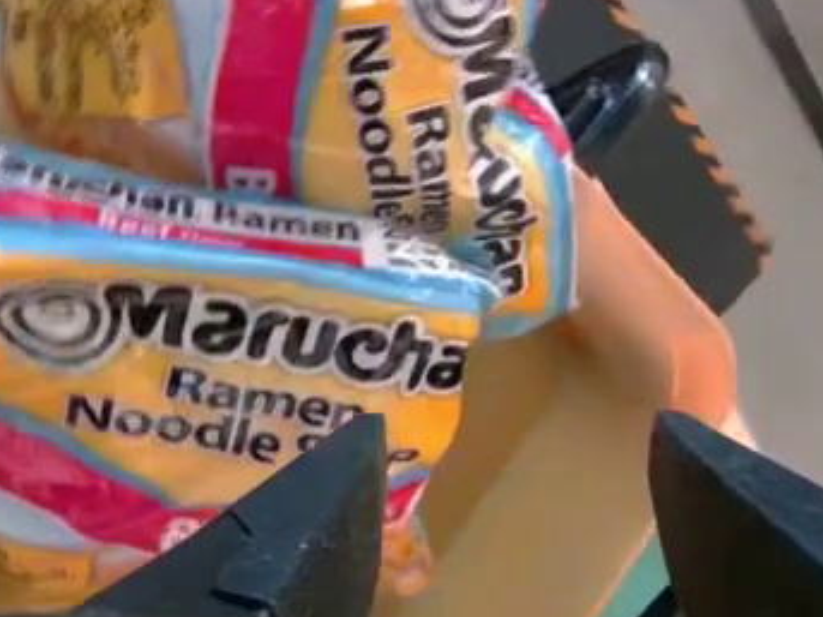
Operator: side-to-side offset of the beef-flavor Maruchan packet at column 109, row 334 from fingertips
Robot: Left: 7.4 cm
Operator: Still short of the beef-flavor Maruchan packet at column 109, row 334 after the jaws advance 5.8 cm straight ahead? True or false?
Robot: False
